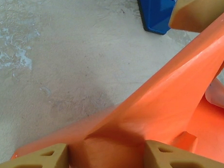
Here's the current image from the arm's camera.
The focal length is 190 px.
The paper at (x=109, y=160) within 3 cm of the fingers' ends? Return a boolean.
true
